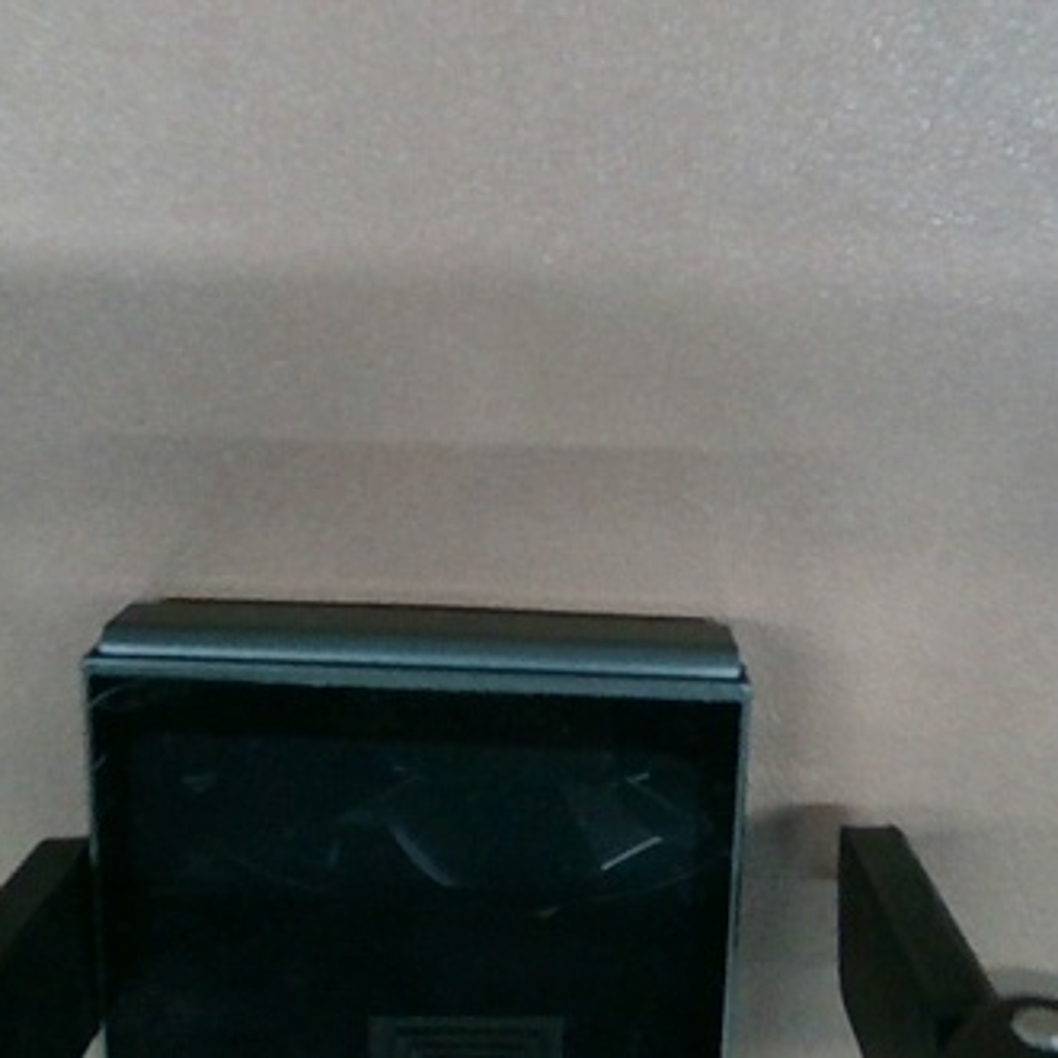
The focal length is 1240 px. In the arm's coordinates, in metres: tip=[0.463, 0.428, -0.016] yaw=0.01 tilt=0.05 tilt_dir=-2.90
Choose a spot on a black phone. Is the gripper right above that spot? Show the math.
Black phone: pixel (413, 880)
Going straight down, the gripper lands at: (476, 854)
Gap right in the picture ≈ -0.003 m
Gap up in the picture ≈ 0.012 m (as if seen from straight overhead; perspective puts the point's pixel below the landing spot)
Picture right, in the arm's axes = (cos(yaw), sin(yaw)) = (cos(0.01), sin(0.01)) = (1.000, 0.010)
Picture up, in the arm's axes = (-sin(yaw), cos(yaw)) = (-0.010, 1.000)
Move = gap right × picture right + gap up × picture up = -0.003 × (1.000, 0.010) + 0.012 × (-0.010, 1.000) = (-0.003, 0.012) m
Goal = tip + move = (0.463, 0.428) + (-0.003, 0.012) = (0.460, 0.440) m
Distance to move = √((-0.003)² + 0.012²) = 0.012 m
Lined up (within 0.02 m)? 0.012 < 0.02, so yes
